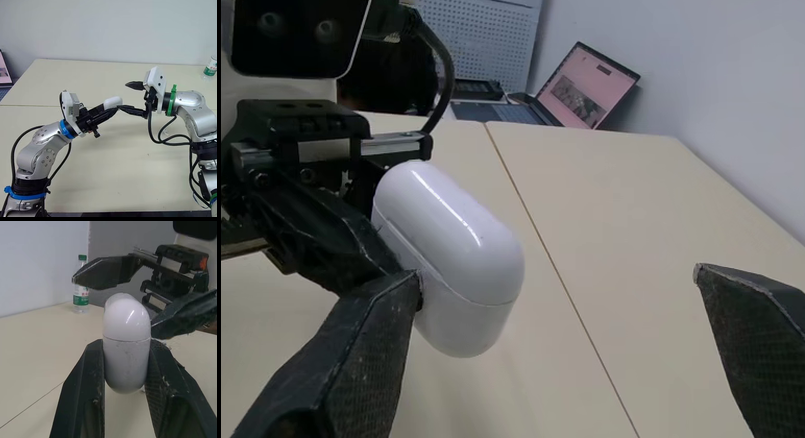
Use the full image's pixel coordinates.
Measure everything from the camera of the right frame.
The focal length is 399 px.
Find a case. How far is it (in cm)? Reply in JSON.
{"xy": [451, 254], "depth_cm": 9.5}
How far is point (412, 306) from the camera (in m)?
0.093
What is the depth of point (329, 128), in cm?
13.9
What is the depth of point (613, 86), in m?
0.922
